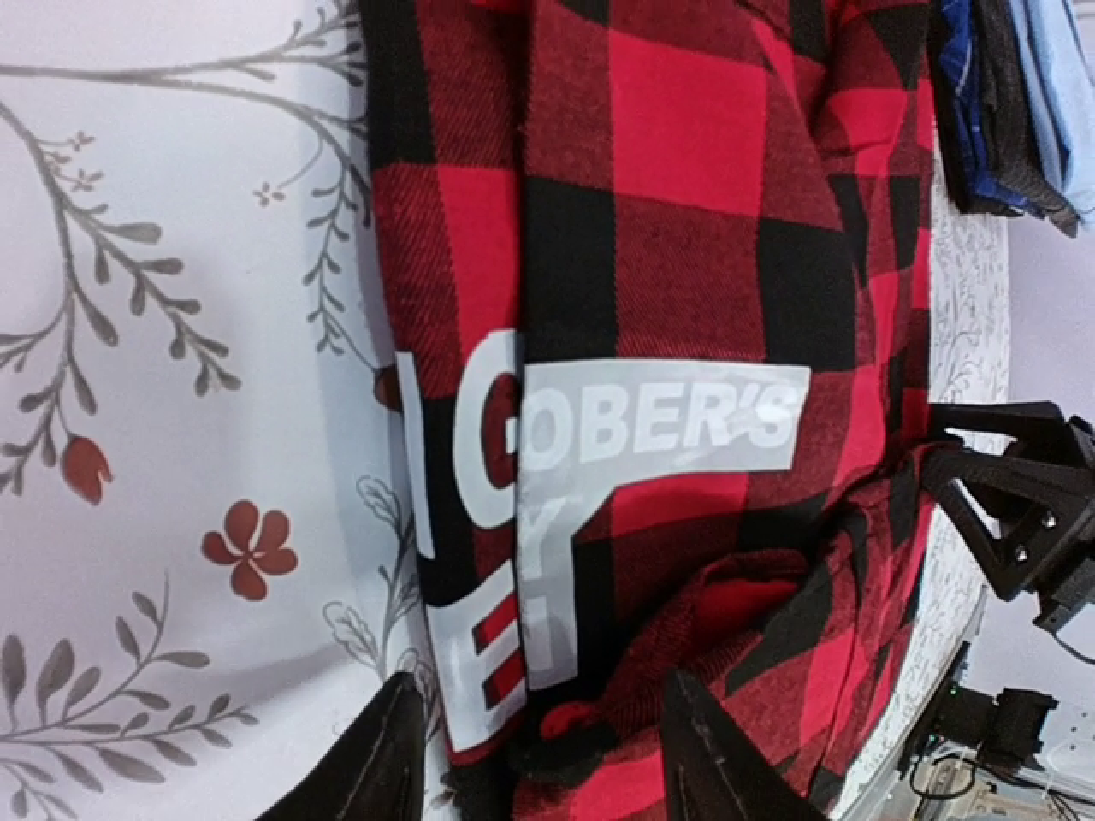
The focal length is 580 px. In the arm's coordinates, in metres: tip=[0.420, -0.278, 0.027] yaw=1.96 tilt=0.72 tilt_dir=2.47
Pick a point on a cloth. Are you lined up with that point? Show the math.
Cloth: pixel (712, 260)
Spot straight below the gripper: (497, 662)
Offset right in the image: about 0.053 m
Offset up in the image: about 0.079 m
Image right, in the arm's axes = (cos(yaw), sin(yaw)) = (cos(1.96), sin(1.96)) = (-0.379, 0.925)
Image up, in the arm's axes = (-sin(yaw), cos(yaw)) = (-0.925, -0.379)
Move = offset right * image right + offset up * image up = 0.053 * (-0.379, 0.925) + 0.079 * (-0.925, -0.379) = (-0.093, 0.019) m
New position = tip + move = (0.420, -0.278) + (-0.093, 0.019) = (0.327, -0.259) m
Distance to move = sqrt((-0.093)^2 + 0.019^2) = 0.095 m
Lined up (within 0.02 m)? 0.095 >= 0.02, so no
